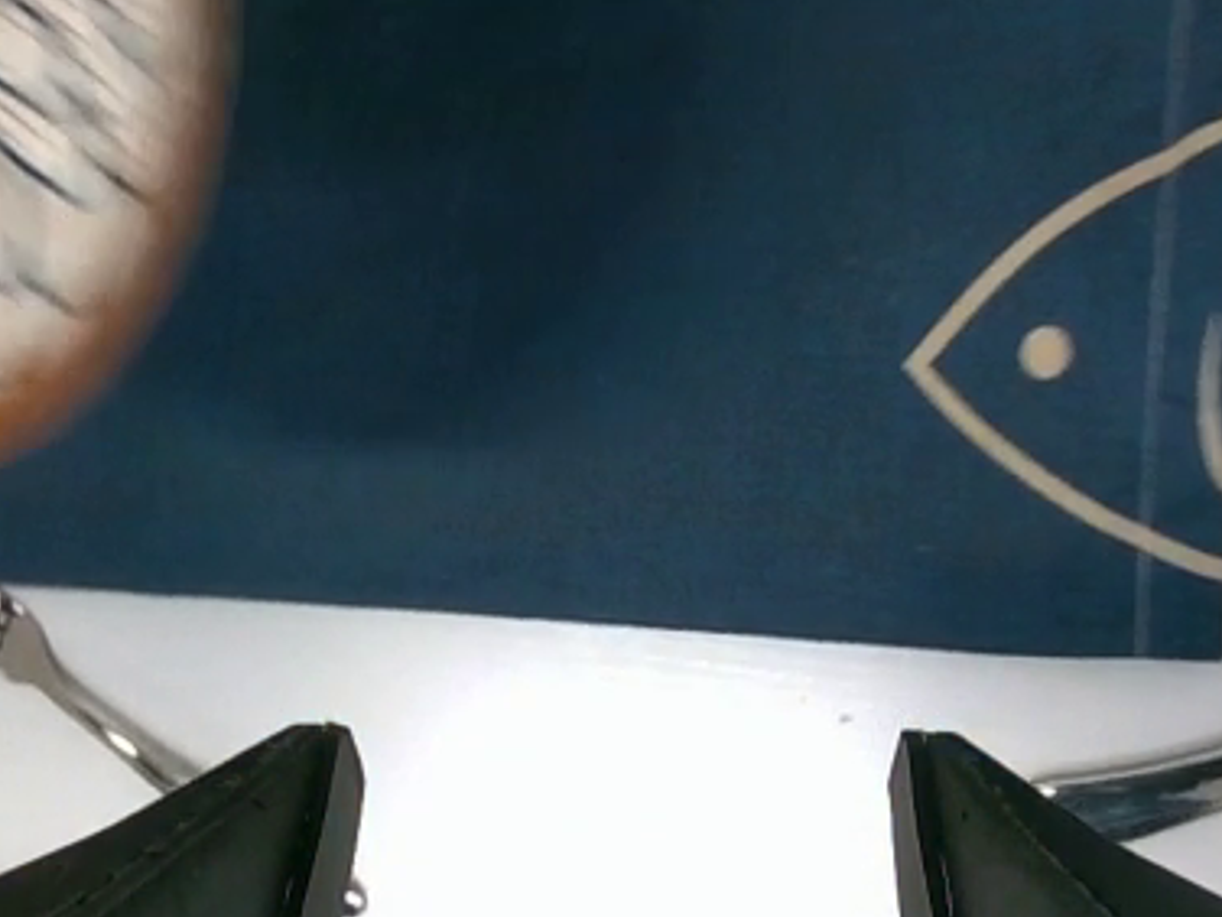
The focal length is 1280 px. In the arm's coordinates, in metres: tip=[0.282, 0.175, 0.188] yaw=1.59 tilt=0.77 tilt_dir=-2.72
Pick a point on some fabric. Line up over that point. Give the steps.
Fabric: pixel (739, 229)
Spot straight below the gripper: (904, 559)
Error right in the picture ≈ -0.042 m
Error up in the picture ≈ 0.077 m
Picture right, in the arm's axes = (cos(yaw), sin(yaw)) = (cos(1.59), sin(1.59)) = (-0.019, 1.000)
Picture up, in the arm's axes = (-sin(yaw), cos(yaw)) = (-1.000, -0.019)
Move = error right * picture right + error up * picture up = -0.042 * (-0.019, 1.000) + 0.077 * (-1.000, -0.019) = (-0.076, -0.043) m
Target = tip + move = (0.282, 0.175) + (-0.076, -0.043) = (0.206, 0.132) m
Distance to move = sqrt((-0.076)^2 + (-0.043)^2) = 0.087 m
Lined up before the move (within 0.02 m)? 0.087 >= 0.02, so no
